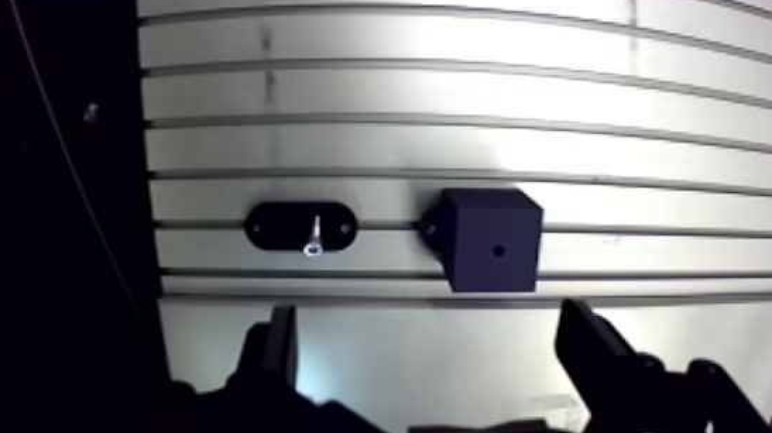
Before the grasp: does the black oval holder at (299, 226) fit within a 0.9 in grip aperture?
No
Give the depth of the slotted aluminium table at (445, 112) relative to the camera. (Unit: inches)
18.4
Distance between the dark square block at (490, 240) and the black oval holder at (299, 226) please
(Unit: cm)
17.1
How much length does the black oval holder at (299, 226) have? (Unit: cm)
10.6
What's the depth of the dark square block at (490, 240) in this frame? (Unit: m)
0.434
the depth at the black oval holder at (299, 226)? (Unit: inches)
19.5
